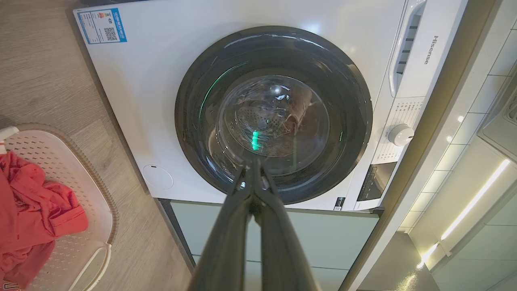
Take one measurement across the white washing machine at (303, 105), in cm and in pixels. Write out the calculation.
Actual size ≈ 78.1 cm
Edges: (111, 105), (425, 105)
Size in the image = 425 - 111 = 314 px
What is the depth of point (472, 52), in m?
0.345
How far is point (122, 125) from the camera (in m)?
0.570
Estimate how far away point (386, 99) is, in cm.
42.4
